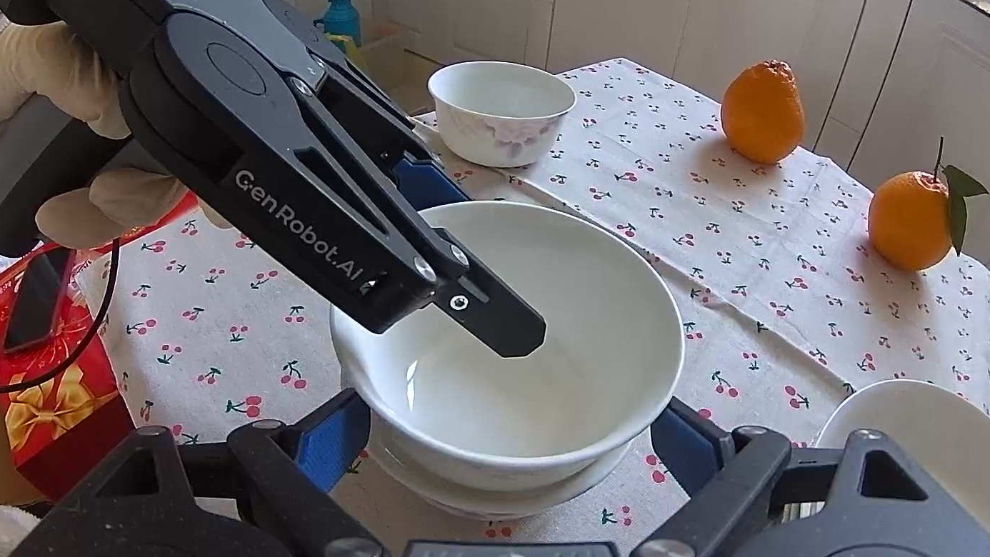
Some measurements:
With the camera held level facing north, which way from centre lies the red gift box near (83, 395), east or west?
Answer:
west
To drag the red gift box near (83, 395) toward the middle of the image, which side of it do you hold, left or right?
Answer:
right
